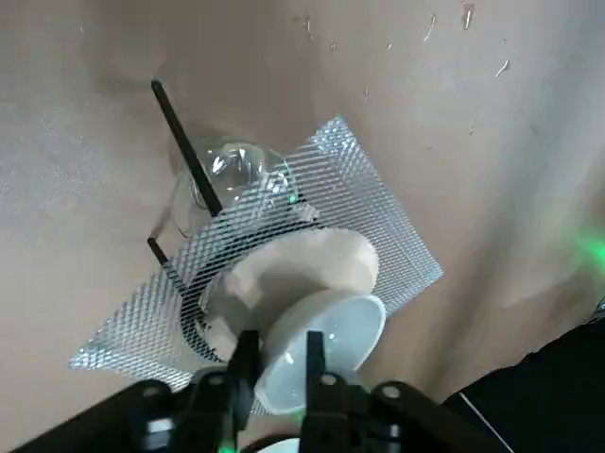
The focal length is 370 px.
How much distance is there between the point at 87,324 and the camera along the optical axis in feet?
0.905

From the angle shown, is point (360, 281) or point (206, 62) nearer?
point (360, 281)

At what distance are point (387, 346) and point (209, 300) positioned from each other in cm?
43.0

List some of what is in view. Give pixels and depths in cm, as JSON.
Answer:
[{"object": "crucible", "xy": [325, 321], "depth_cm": 14.2}]

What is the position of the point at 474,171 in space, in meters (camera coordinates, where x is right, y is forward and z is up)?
(0.173, 0.372, 0.062)

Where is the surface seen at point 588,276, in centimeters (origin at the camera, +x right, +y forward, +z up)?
(58.3, 74.5, -9.3)

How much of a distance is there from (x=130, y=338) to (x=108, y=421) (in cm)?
4.8

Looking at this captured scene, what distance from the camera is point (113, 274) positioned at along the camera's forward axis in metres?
0.261

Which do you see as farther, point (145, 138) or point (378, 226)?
point (145, 138)

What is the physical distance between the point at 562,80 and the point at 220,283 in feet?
1.271

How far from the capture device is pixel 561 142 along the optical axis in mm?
411

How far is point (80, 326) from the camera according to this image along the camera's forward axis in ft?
0.900

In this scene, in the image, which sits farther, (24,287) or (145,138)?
(24,287)

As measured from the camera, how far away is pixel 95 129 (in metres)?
0.203

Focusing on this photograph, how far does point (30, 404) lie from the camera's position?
29.7 centimetres

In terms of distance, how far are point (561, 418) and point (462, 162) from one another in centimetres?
76.4

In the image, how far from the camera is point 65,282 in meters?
0.249

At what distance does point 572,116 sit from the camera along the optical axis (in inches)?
15.39
